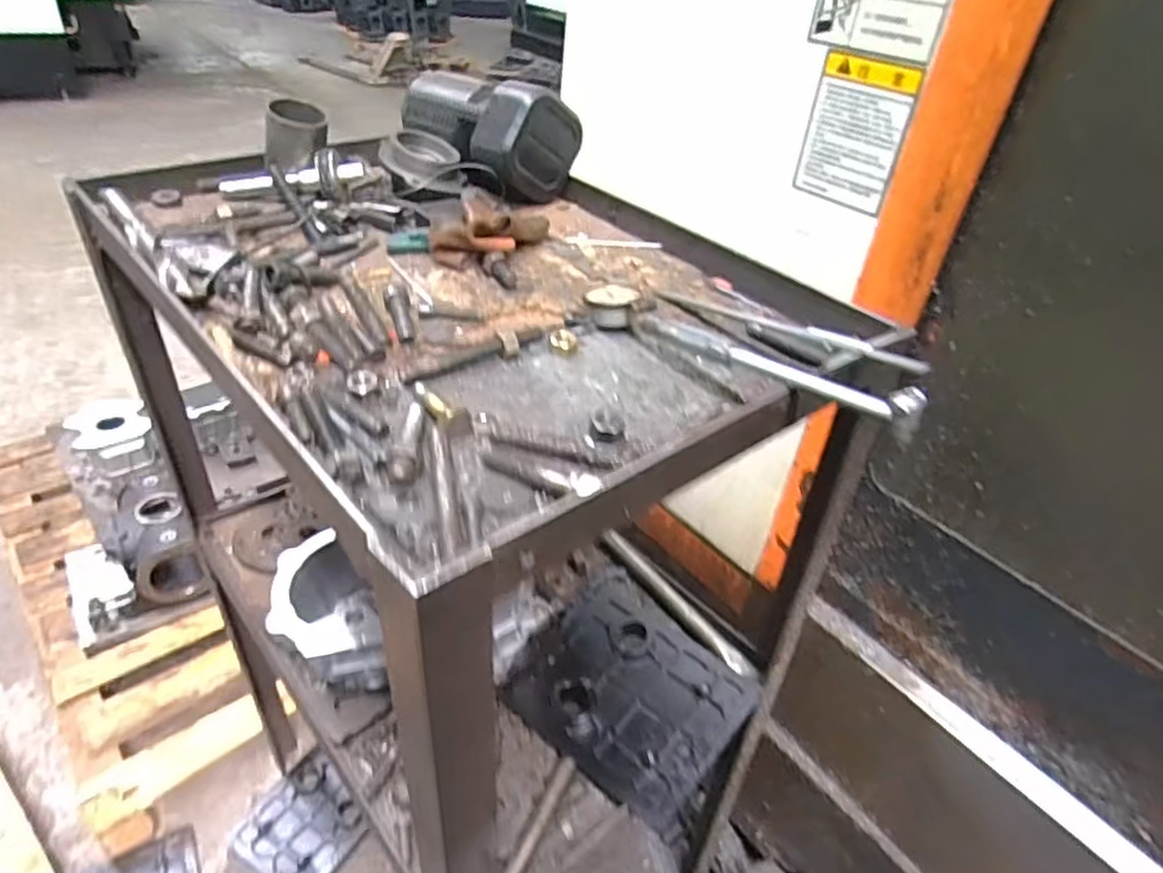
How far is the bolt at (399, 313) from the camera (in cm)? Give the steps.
Opposite edges: (393, 283), (406, 344)
Actual size ≈ 5.6 cm
Apparent size = sqrt((406 - 393)^2 + (344 - 283)^2) = 62 px
Focal length ≈ 710 px
Distance = focal length * actual size / apparent size = 710 * 5.6 / 62 = 64.1 cm
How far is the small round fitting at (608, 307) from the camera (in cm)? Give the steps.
Opposite edges: (583, 298), (640, 298)
Actual size ≈ 5.4 cm
Apparent size = 640 - 583 = 57 px
Distance = focal length * actual size / apparent size = 710 * 5.4 / 57 = 67.3 cm
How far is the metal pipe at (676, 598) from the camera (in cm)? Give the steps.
Opposite edges: (606, 532), (752, 678)
Actual size ≈ 29.2 cm
Apparent size = sqrt((752 - 606)^2 + (678 - 532)^2) = 206 px
Distance = focal length * actual size / apparent size = 710 * 29.2 / 206 = 100.6 cm
